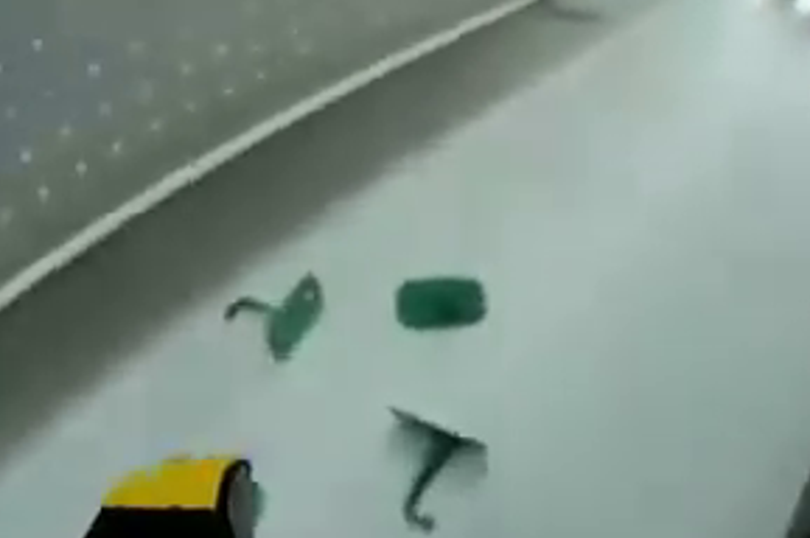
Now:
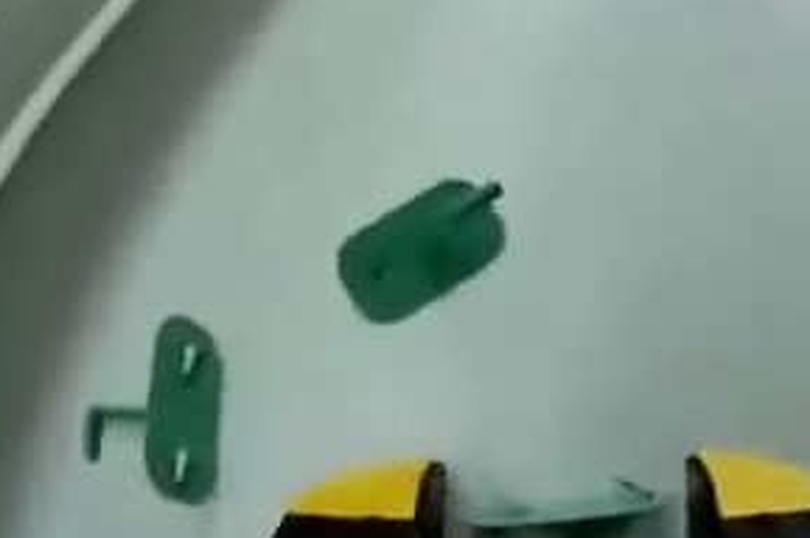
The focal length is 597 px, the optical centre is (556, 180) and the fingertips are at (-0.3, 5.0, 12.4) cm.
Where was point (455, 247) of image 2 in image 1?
[456, 310]
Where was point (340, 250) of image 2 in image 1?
[400, 285]
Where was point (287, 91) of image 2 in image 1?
[411, 195]
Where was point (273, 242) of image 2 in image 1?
[371, 264]
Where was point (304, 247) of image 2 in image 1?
[385, 274]
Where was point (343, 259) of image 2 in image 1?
[399, 289]
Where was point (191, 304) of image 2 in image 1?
[319, 272]
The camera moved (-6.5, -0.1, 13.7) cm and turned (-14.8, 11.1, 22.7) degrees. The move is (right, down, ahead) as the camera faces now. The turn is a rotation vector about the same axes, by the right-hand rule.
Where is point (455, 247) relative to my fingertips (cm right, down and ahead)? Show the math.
In image 1: (456, 310)
Lens distortion: small
Corrected for the turn = (456, 310) rotated by (14.8, -11.1, -22.7) degrees = (369, 211)
Shift in x = 369 - 455 = -86 px
Pixels from centre = 369 - 556 = -187 px
Depth = (focal length * move right - pixels from centre * move ahead) / shift = (597 * (-6.5) - (-187) * 13.7) / (-86) = (-3880.5 - (-2561.9)) / (-86) = -1318.6 / (-86) = 15.3 cm
Right of the camera = (x - centre x) * depth / focal length = (455 - 556) * 15.3 / 597 = -2.6 cm
Down from the camera = (y - centre y) * depth / focal length = (247 - 180) * 15.3 / 597 = 1.7 cm
From the fingertips = (right, down, depth) - fingertips = (-2.6, 1.7, 15.3) - (-0.3, 5.0, 12.4) = (-2.3, -3.3, 2.9) cm
If I closed now, would that point be between the fingertips? no
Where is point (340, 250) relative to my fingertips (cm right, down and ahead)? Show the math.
In image 1: (400, 285)
Lens distortion: too large to triangulate
Depth: about 14.3 cm
Right of the camera: about -5.4 cm
Down from the camera: about 1.8 cm
From the fingertips = (right, down, depth) - fingertips = (-5.4, 1.8, 14.3) - (-0.3, 5.0, 12.4) = (-5.1, -3.2, 1.9) cm
If I closed now, would that point be between the fingertips? no
